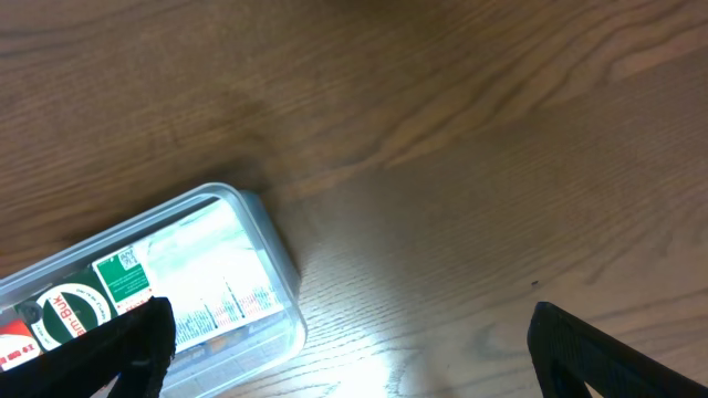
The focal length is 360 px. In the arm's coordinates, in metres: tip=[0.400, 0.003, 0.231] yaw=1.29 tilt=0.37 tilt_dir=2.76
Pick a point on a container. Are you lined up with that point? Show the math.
Container: at (195, 253)
Spot straight below the gripper: (342, 219)
Offset right in the picture: about -0.113 m
Offset up in the picture: about -0.020 m
Picture right, in the arm's axes = (cos(yaw), sin(yaw)) = (cos(1.29), sin(1.29)) = (0.277, 0.961)
Picture up, in the arm's axes = (-sin(yaw), cos(yaw)) = (-0.961, 0.277)
Move = offset right * picture right + offset up * picture up = -0.113 * (0.277, 0.961) + (-0.020) * (-0.961, 0.277) = (-0.012, -0.114) m
New position = tip + move = (0.400, 0.003) + (-0.012, -0.114) = (0.388, -0.111) m
Length of the move = sqrt((-0.012)^2 + (-0.114)^2) = 0.115 m
Lined up (within 0.02 m)? 0.115 >= 0.02, so no
